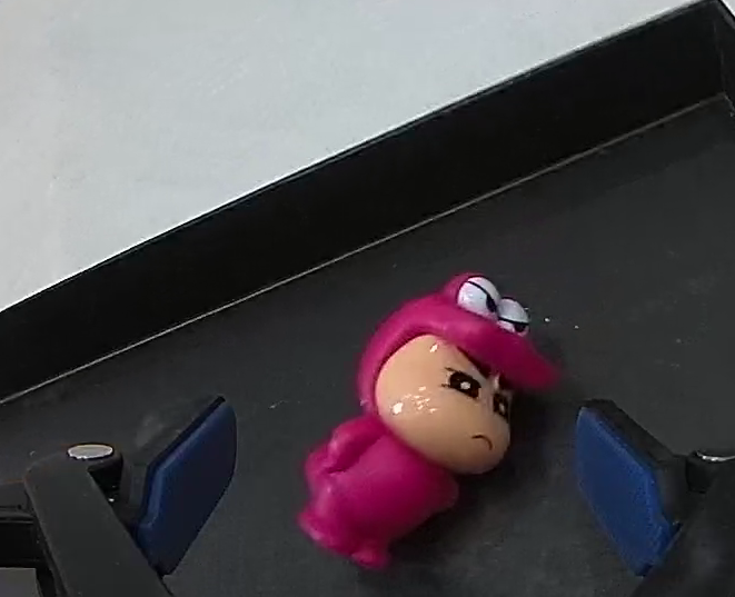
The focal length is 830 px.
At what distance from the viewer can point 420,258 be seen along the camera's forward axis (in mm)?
203

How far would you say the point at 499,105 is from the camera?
0.603 ft

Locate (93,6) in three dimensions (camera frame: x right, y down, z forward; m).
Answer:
(-0.137, -0.142, 0.377)

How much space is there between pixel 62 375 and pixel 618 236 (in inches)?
6.33

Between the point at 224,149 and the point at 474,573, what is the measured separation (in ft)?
0.547

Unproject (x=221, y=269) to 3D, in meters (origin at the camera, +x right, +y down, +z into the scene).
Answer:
(-0.037, -0.007, 0.211)

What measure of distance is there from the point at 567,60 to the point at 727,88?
43mm

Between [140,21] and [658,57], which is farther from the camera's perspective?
[140,21]

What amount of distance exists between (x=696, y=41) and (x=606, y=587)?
0.400 feet

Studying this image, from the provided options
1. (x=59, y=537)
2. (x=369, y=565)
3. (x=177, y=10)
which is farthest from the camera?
(x=177, y=10)

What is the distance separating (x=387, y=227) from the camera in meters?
0.207

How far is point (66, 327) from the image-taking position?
0.725ft

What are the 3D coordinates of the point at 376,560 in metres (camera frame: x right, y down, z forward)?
(0.001, 0.051, 0.157)

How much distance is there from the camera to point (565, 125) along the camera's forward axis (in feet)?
0.622

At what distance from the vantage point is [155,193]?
273 millimetres

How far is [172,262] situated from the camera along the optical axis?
0.678ft

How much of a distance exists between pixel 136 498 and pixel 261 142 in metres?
0.184

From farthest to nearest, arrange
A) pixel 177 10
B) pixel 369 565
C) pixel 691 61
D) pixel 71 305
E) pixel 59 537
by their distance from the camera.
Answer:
1. pixel 177 10
2. pixel 71 305
3. pixel 691 61
4. pixel 369 565
5. pixel 59 537

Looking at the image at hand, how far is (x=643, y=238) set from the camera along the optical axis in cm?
17.9

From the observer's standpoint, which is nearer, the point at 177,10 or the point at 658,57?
the point at 658,57

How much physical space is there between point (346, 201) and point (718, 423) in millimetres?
100

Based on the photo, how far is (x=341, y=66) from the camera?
10.39 inches

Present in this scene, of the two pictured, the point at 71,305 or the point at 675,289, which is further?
the point at 71,305
